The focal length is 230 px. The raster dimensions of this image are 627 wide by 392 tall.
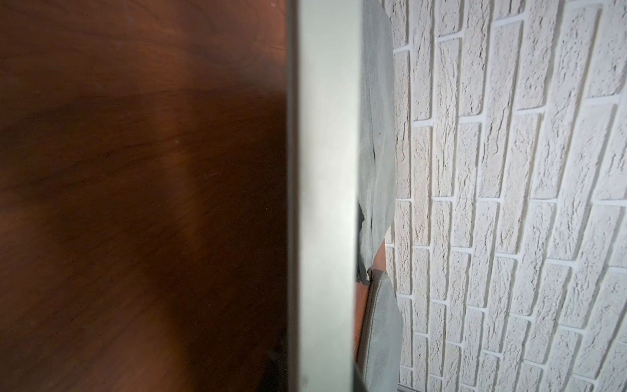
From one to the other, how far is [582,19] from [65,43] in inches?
25.13

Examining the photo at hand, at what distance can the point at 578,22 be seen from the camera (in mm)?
380

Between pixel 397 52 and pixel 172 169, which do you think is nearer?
pixel 172 169

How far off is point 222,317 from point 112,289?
0.241 feet

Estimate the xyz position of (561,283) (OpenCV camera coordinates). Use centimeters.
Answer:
(56.2, 18.6, 52.1)

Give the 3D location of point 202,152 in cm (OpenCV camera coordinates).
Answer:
(-6.8, -2.5, 14.3)

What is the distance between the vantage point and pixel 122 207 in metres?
0.109

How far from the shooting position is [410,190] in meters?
0.596

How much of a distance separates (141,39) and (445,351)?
3.106 feet

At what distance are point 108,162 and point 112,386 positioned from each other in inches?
3.83

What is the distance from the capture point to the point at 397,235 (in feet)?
2.149

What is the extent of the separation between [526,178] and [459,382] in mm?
652

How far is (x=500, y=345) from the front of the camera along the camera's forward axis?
63.3cm

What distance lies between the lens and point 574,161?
447 mm

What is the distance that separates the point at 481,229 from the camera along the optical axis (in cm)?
55.8

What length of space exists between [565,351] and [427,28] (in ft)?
2.563

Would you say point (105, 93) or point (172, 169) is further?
point (172, 169)

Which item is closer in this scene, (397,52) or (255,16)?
(255,16)

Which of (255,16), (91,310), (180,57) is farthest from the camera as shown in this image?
(255,16)

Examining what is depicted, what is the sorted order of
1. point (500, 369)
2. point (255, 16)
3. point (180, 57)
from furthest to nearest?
point (500, 369), point (255, 16), point (180, 57)

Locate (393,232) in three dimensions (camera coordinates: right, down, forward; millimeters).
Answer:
(227, 98, 658)

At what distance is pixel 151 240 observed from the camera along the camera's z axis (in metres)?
0.121

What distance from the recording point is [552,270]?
1.708ft
